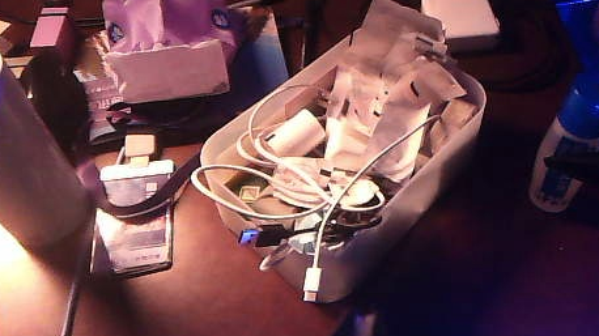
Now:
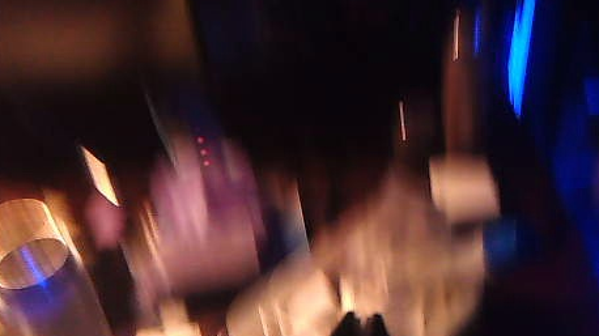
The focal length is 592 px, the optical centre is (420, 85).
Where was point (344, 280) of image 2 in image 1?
[328, 107]
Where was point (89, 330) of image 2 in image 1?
[34, 152]
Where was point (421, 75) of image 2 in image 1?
out of view
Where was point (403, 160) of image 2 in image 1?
out of view
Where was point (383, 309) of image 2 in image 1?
[372, 139]
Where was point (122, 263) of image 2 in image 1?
[72, 79]
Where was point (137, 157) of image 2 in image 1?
out of view
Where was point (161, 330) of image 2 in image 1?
[123, 151]
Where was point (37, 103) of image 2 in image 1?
out of view
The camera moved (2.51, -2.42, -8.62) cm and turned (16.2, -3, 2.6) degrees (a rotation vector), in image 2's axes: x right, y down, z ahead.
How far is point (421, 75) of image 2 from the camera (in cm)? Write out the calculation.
In image 1: out of view, so can't triangulate
Depth ≈ 105.0 cm
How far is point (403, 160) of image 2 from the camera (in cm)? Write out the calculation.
In image 1: out of view, so can't triangulate
Depth ≈ 85.5 cm
